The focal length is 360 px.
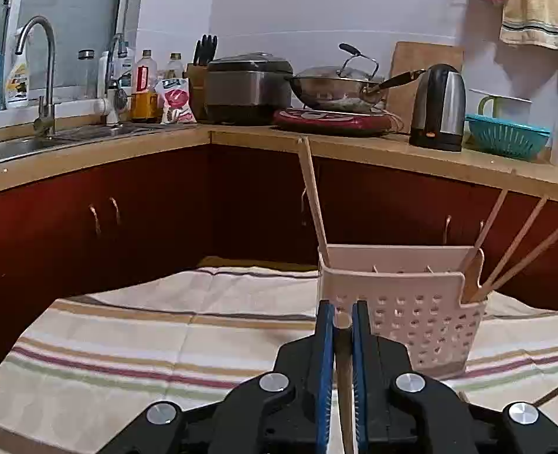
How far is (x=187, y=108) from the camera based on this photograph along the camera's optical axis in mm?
1194

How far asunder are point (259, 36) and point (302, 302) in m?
1.333

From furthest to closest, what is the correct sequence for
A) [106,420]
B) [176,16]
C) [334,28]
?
1. [176,16]
2. [334,28]
3. [106,420]

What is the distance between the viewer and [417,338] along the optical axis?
0.333 m

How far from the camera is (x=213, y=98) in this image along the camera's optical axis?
111.3 cm

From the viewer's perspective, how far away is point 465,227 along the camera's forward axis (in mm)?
714

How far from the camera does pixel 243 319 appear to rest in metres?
0.489

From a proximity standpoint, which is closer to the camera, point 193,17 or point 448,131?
point 448,131

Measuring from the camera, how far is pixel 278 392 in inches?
3.06

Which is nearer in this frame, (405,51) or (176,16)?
(405,51)

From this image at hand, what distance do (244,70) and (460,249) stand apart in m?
0.917

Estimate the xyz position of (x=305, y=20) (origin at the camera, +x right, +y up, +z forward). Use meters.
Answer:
(0.078, 0.857, 1.333)

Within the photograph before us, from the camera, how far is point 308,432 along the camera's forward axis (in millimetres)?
69

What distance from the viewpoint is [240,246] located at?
107.7 centimetres

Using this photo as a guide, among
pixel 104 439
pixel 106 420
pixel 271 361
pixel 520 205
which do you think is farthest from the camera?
pixel 520 205

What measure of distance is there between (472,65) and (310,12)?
0.691 m

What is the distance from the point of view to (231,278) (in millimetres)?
612

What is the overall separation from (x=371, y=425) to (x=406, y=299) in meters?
0.266

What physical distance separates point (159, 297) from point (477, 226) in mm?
647

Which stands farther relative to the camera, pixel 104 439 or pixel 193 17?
pixel 193 17

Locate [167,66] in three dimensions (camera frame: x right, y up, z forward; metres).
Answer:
(-0.439, 0.592, 1.226)

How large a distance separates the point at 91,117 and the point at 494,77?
1459mm

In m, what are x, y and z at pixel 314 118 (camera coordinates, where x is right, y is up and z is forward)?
(0.092, 0.298, 0.957)
